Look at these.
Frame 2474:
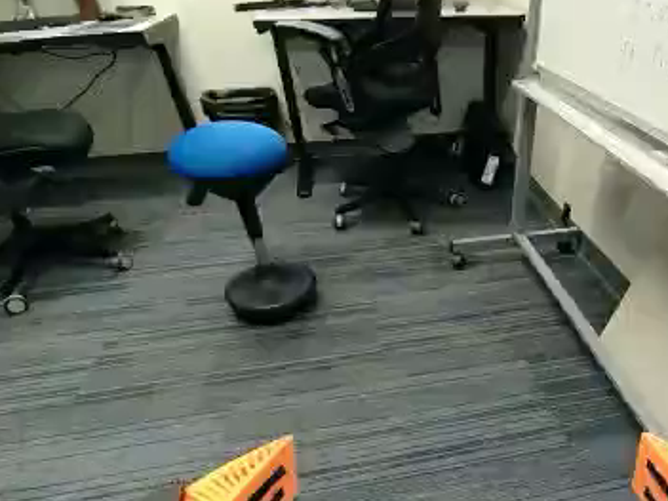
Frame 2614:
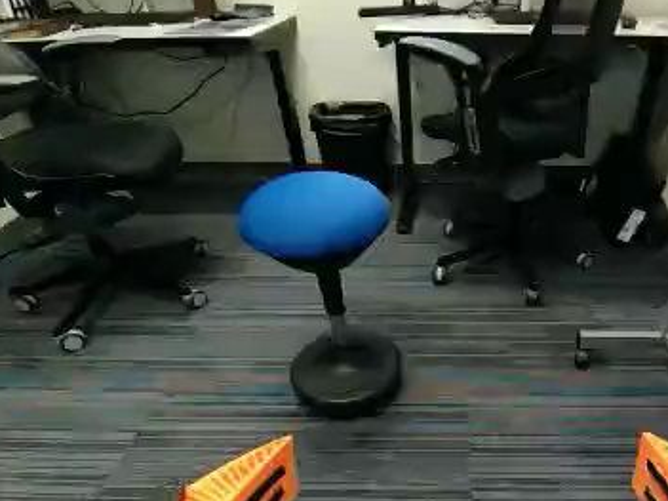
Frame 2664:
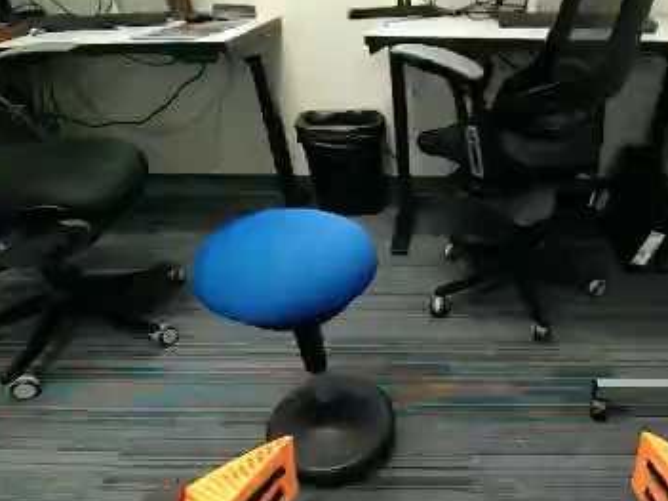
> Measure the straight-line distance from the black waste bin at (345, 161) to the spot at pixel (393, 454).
approximately 4.6 ft
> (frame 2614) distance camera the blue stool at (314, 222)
approximately 3.3 ft
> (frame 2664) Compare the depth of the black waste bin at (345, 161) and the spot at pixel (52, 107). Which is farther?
the spot at pixel (52, 107)
